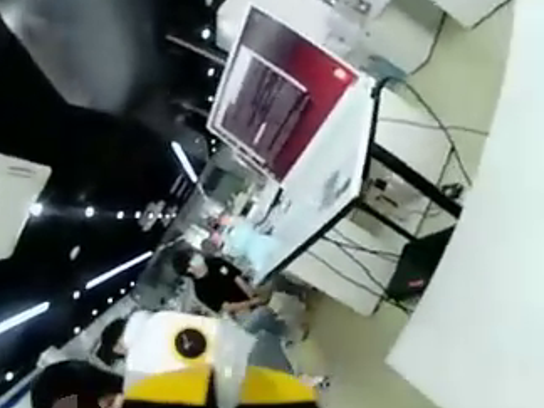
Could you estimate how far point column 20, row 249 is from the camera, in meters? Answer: Approximately 3.15 m
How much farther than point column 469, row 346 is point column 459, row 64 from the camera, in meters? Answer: Approximately 2.17 m
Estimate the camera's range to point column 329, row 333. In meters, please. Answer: Approximately 2.34 m
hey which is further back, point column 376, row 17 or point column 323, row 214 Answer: Point column 376, row 17
